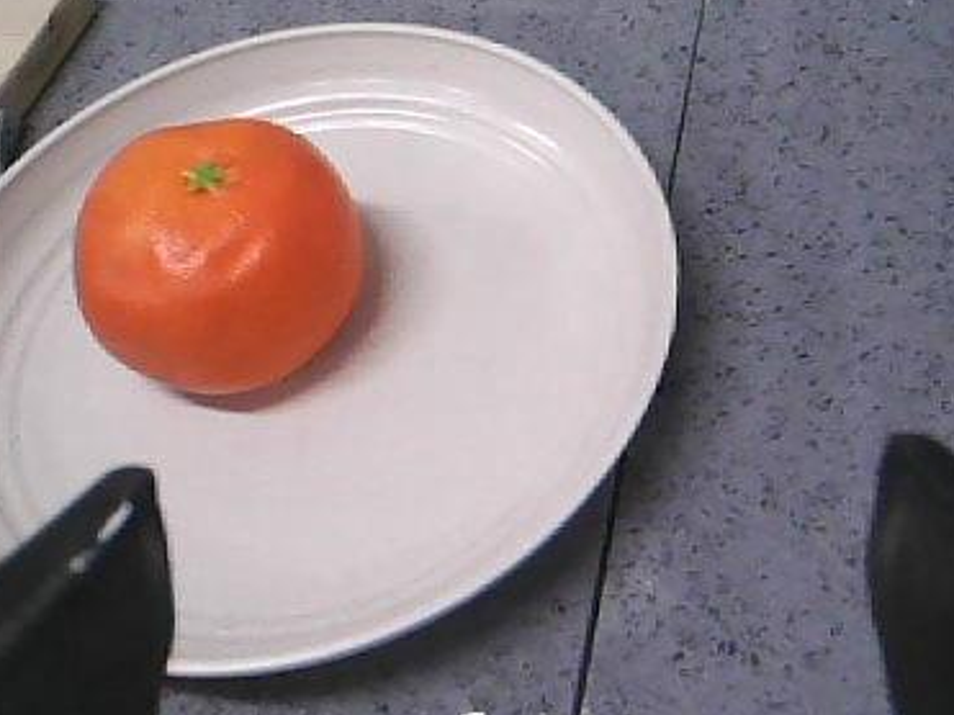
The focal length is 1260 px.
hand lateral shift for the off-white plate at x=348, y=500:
left: 43 millimeters
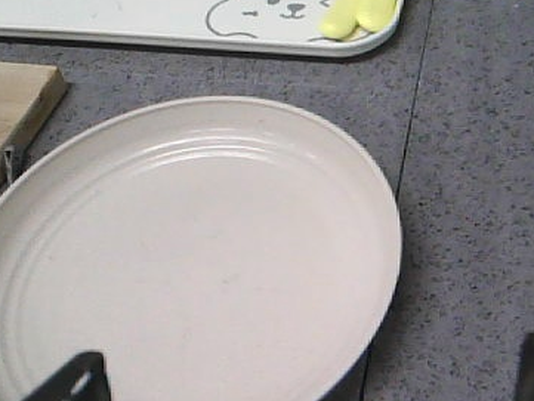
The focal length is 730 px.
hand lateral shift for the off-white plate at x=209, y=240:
left: 52 millimeters
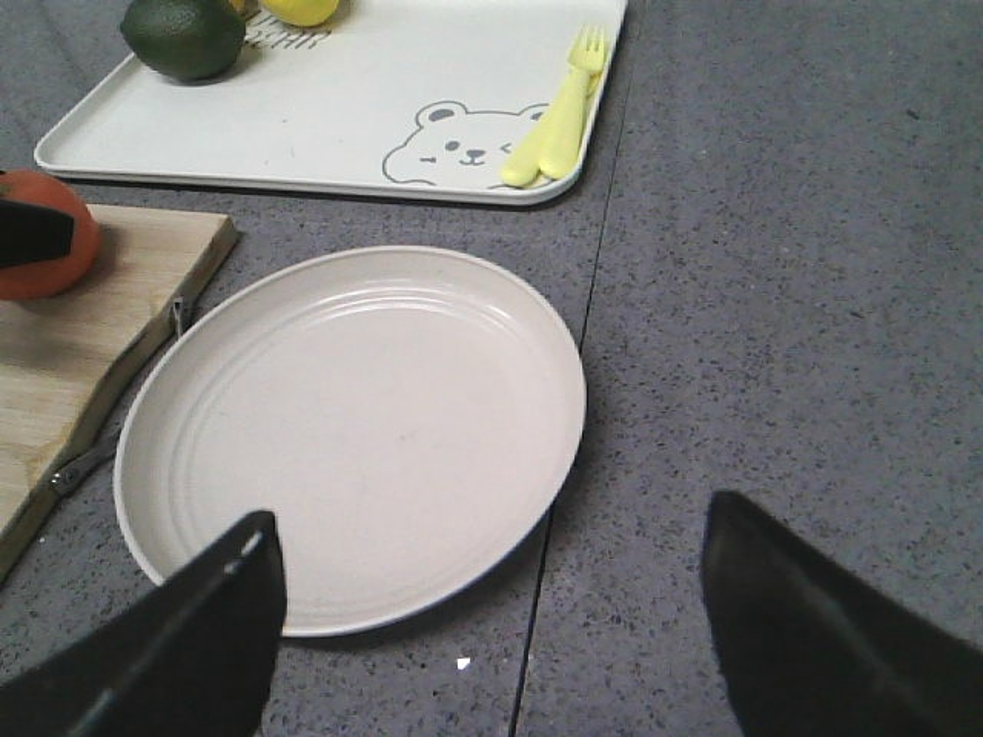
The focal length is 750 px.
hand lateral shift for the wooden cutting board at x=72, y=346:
left: 212 millimeters
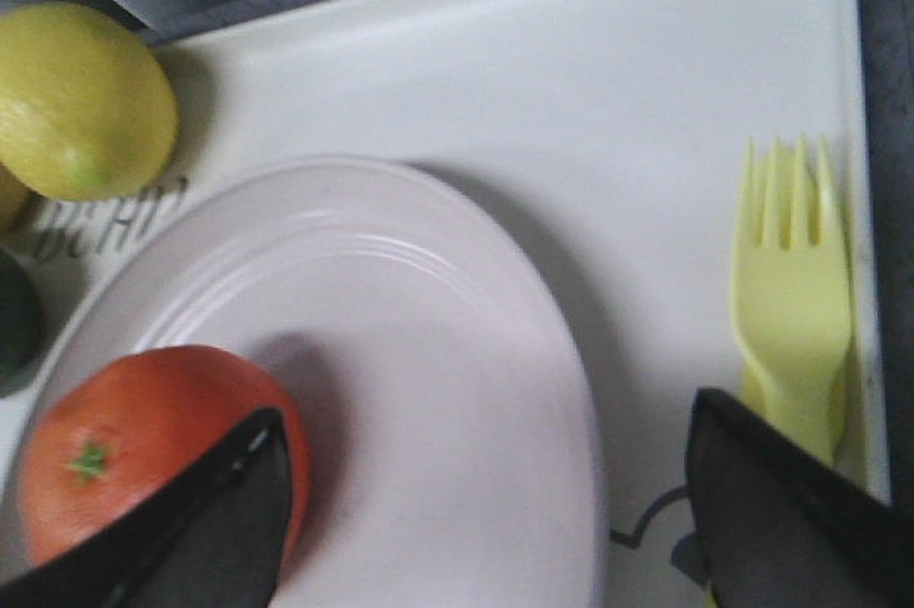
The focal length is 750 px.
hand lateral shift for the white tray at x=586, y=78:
right: 27 millimeters
